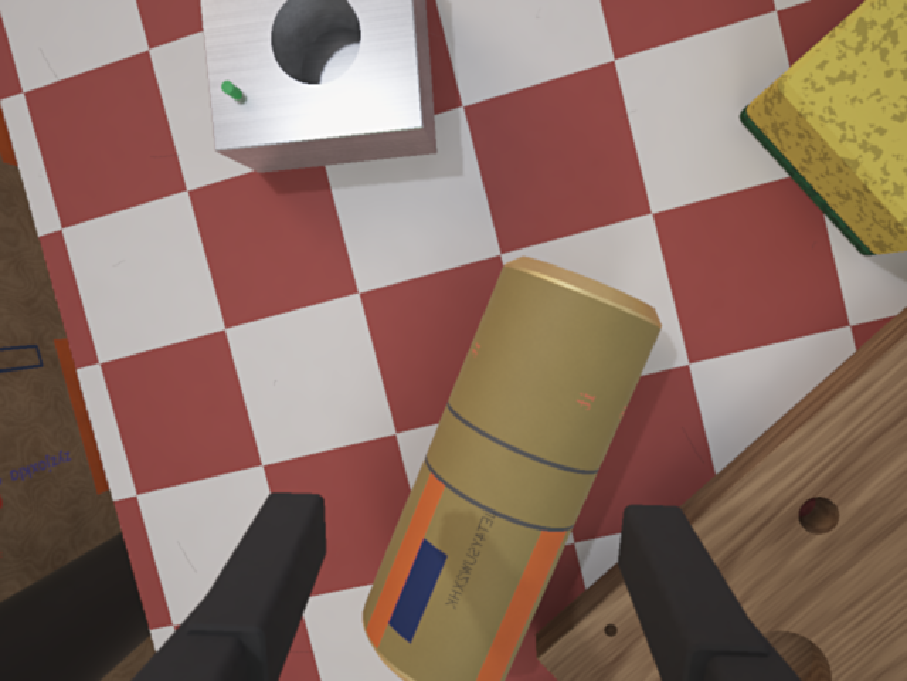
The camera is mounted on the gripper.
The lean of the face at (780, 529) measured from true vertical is 90 deg.
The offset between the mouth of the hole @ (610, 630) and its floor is 0.006 m.
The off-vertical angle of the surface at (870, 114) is 90 deg.
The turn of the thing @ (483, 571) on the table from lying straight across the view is 68 deg.
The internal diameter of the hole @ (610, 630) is 0.005 m.
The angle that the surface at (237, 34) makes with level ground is 0 deg.
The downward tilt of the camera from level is 83 deg.
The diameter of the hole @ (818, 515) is 0.013 m.
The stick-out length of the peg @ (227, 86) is 0.006 m.
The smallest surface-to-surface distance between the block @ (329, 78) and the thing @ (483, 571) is 0.049 m.
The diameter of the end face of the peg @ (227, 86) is 0.004 m.
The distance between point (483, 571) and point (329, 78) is 0.176 m.
